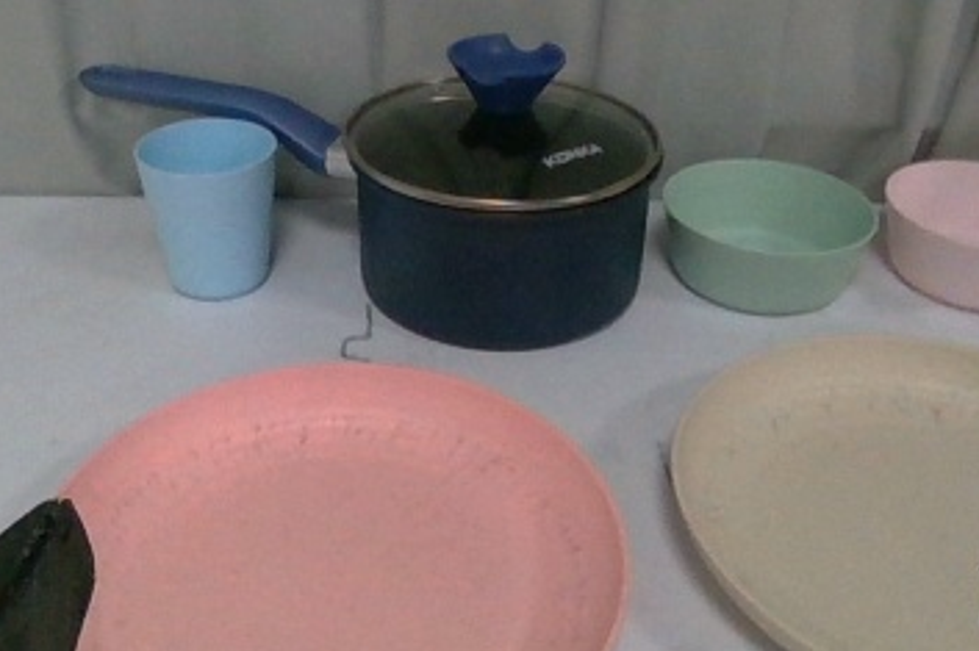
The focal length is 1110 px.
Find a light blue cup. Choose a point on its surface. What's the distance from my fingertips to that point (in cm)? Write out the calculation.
Where the fingertips would meet: at (509, 513), depth ≈ 10.2 cm
Light blue cup: at (206, 167), depth ≈ 63.1 cm
Forward = object depth - fingertip depth = 63.1 - 10.2 = 52.9 cm
Right of the fingertips ≈ -12.6 cm
Down from the fingertips ≈ -8.5 cm
Distance = √(forward² + right² + down²) = √(52.9² + (-12.6)² + (-8.5)²) = 55.0 cm
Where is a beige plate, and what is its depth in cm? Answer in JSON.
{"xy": [847, 469], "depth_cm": 49.2}
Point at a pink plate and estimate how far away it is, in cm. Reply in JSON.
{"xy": [361, 594], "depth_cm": 43.2}
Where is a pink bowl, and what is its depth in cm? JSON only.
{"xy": [977, 214], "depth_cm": 67.2}
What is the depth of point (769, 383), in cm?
52.5
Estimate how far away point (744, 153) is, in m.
0.697
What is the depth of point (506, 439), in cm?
49.0
